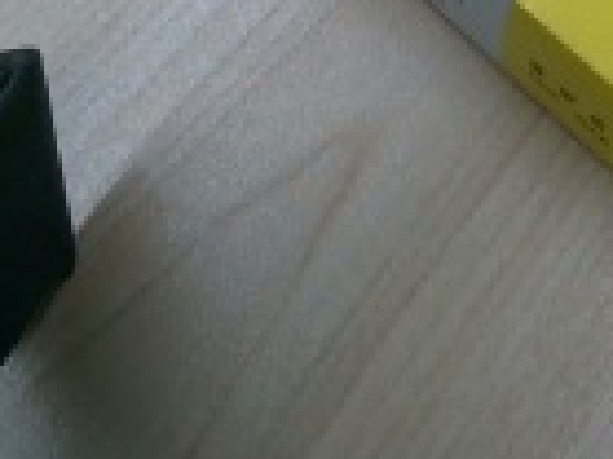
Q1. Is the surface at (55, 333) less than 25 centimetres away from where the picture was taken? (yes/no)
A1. Yes.

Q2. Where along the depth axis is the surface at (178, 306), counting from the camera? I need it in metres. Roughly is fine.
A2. About 0.10 metres.

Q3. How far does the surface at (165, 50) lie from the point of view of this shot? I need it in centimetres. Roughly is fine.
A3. Estimated at 11 centimetres.

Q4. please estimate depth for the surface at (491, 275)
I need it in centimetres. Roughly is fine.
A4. The surface at (491, 275) sits about 9 centimetres away.

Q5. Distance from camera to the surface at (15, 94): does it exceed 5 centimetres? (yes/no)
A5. Yes.

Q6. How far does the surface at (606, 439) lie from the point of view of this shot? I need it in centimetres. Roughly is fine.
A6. Around 9 centimetres.

